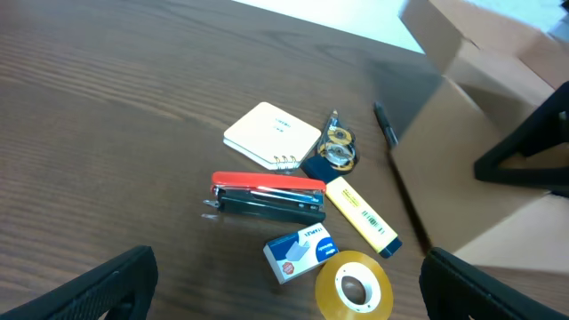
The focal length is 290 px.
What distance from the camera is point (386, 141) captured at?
1.190 feet

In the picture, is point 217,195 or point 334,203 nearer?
point 217,195

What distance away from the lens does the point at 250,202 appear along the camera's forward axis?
23.9 cm

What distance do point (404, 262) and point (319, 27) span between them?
0.457 metres

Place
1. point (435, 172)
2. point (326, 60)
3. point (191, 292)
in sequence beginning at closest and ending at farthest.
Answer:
point (191, 292), point (435, 172), point (326, 60)

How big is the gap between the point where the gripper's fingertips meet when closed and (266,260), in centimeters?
14.0

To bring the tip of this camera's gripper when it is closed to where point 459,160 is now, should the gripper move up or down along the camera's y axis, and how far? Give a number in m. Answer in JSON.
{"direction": "up", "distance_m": 0.034}

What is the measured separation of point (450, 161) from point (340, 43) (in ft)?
1.176

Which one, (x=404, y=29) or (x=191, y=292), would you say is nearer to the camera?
(x=191, y=292)

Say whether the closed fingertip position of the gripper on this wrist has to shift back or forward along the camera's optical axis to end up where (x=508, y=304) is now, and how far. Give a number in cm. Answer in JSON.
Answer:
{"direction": "back", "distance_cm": 3.5}

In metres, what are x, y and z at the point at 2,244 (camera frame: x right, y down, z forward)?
(-0.190, 0.056, 0.192)

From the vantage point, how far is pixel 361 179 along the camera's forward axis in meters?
0.310

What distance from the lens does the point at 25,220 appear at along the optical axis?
20.5 cm

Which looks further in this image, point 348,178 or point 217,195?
point 348,178

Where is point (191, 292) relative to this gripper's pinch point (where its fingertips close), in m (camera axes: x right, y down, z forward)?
(-0.065, 0.058, 0.104)

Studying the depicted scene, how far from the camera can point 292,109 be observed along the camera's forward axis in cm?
36.1

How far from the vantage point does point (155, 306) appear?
188 mm

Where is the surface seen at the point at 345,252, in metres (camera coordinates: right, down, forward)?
(0.046, 0.073, 0.229)

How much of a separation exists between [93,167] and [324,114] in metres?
0.257

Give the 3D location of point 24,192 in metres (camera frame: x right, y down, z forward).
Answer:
(-0.200, 0.025, 0.217)

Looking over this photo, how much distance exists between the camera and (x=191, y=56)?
0.388m

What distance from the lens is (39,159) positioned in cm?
23.8

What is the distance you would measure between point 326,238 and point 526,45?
35.9 centimetres

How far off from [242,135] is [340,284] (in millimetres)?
166

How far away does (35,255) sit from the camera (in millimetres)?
192

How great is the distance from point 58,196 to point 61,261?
5.6 centimetres

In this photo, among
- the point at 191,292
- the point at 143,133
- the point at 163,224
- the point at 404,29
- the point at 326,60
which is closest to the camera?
the point at 191,292
